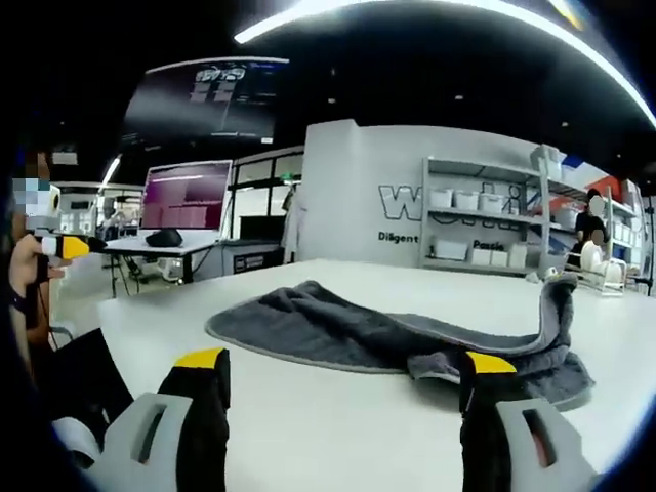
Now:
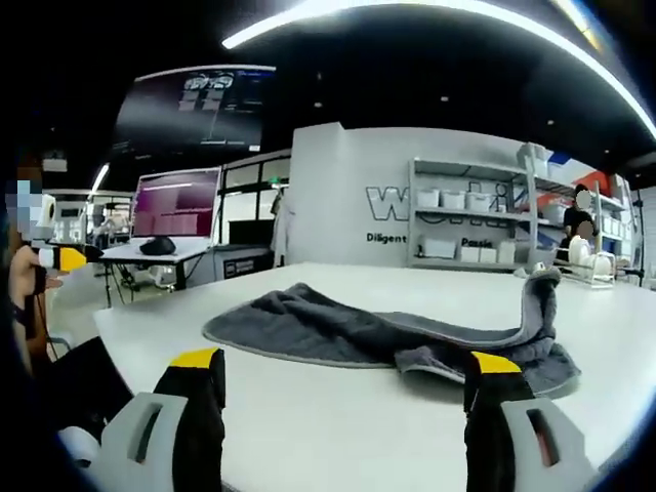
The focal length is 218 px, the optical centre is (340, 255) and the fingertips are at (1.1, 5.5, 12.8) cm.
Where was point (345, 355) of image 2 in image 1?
[355, 358]
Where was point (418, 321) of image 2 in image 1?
[433, 324]
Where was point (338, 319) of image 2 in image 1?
[349, 319]
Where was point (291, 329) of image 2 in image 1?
[299, 328]
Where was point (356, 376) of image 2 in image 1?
[365, 381]
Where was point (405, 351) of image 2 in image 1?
[418, 356]
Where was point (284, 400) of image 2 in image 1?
[288, 405]
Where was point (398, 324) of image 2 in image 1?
[412, 327]
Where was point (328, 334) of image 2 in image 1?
[338, 336]
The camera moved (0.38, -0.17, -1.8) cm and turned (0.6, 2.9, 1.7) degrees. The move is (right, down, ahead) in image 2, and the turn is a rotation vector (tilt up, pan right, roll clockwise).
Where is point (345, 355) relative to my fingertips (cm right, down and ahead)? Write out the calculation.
Match in image 1: (355, 358)
Lens distortion: small
With the camera's turn undone = (355, 358) rotated by (-0.6, -2.9, -1.7) degrees = (347, 360)
Shift in y = 360 - 355 = 5 px, too small to triangulate
Depth by eye: about 26.8 cm
Right of the camera: about 0.7 cm
Down from the camera: about 13.2 cm
From the fingertips = (right, down, depth) - fingertips = (0.7, 13.2, 26.8) - (1.1, 5.5, 12.8) = (-0.4, 7.7, 14.0) cm
Would the fingertips close on that exact spot? no
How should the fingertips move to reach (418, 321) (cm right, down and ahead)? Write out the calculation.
Match in image 1: (433, 324)
Lens distortion: small
With the camera's turn undone = (433, 324) rotated by (-0.6, -2.9, -1.7) degrees = (422, 323)
Shift in x = 422 - 418 = 4 px, too small to triangulate
Depth by eye: about 33.9 cm
Right of the camera: about 13.2 cm
Down from the camera: about 11.1 cm
From the fingertips = (right, down, depth) - fingertips = (13.2, 11.1, 33.9) - (1.1, 5.5, 12.8) = (12.1, 5.6, 21.1) cm
Would the fingertips close on that exact spot? no
